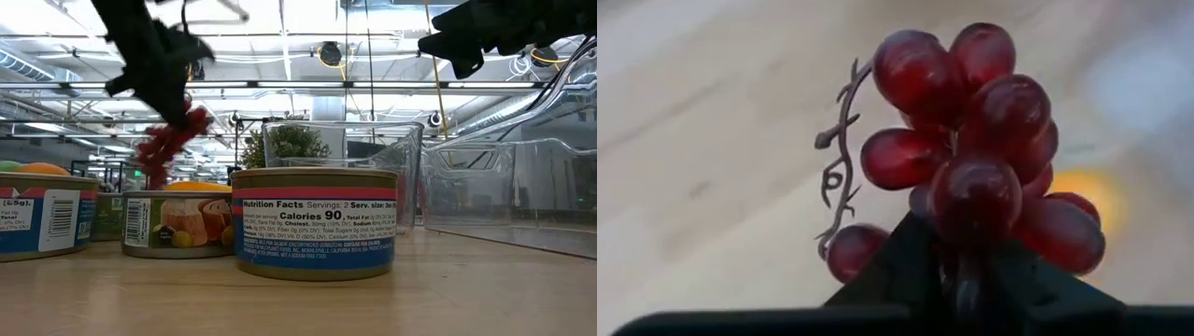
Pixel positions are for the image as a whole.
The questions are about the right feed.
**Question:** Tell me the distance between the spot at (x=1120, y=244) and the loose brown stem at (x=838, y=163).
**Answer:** Roughly 7.2 in.

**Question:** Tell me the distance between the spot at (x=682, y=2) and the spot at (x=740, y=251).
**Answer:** Roughly 7.6 in.

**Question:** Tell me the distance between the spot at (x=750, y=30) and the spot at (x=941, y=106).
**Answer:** Roughly 9.7 in.

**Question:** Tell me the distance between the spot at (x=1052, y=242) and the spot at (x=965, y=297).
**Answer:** Roughly 1.1 in.

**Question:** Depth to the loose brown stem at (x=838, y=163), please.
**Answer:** Roughly 10.3 in.

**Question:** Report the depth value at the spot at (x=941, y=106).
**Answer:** Roughly 3.7 in.

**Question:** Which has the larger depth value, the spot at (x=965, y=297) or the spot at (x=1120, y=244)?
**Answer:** The spot at (x=1120, y=244).

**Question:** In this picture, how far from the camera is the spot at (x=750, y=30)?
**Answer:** Roughly 11.6 in.

